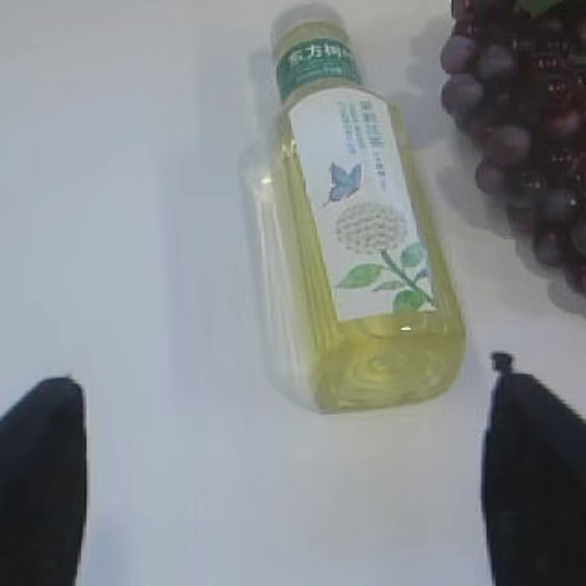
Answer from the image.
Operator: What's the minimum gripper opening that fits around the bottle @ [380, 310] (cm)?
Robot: roughly 5.9 cm
